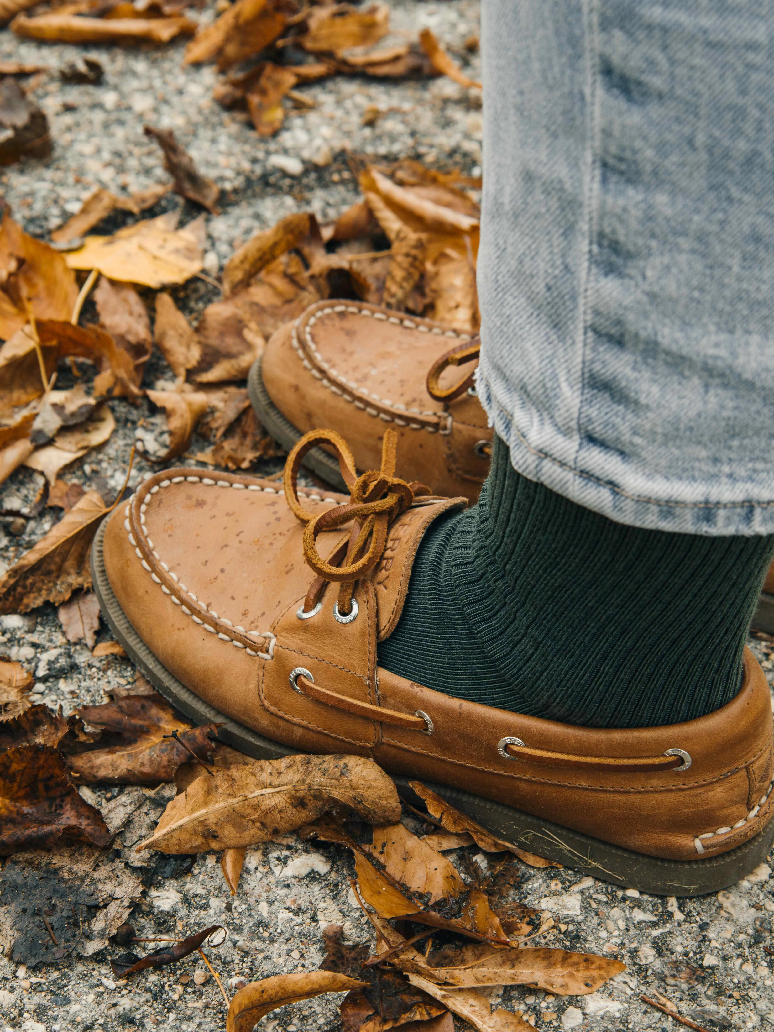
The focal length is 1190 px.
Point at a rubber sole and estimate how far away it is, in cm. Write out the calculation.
Location: (289, 430)
Opposite edges: (248, 374), (345, 492)
Apparent size = √((345 − 248)² + (492 − 374)²) = 153 px
Actual size ≈ 7.0 cm
Depth = focal length × actual size ÷ apparent size = 1190 × 7.0 ÷ 153 = 54.4 cm
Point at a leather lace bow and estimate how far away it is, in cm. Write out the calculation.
Location: (357, 512)
Opposite edges: (338, 611), (388, 429)
Apparent size = √((388 − 338)² + (611 − 429)²) = 189 px
Actual size ≈ 6.6 cm
Depth = focal length × actual size ÷ apparent size = 1190 × 6.6 ÷ 189 = 41.6 cm
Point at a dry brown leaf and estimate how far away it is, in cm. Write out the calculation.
Location: (271, 802)
Opposite edges: (137, 847), (389, 779)
Apparent size = √((389 − 137)² + (847 − 779)²) = 261 px
Actual size ≈ 9.1 cm
Depth = focal length × actual size ÷ apparent size = 1190 × 9.1 ÷ 261 = 41.5 cm
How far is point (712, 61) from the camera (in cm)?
28.1
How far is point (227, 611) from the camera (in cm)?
43.8
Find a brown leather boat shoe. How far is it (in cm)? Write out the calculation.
Location: (376, 392)
Opposite edges: (264, 351), (491, 436)
Apparent size = √((491 − 264)² + (436 − 351)²) = 242 px
Actual size ≈ 10.5 cm
Depth = focal length × actual size ÷ apparent size = 1190 × 10.5 ÷ 242 = 51.6 cm
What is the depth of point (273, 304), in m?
0.606
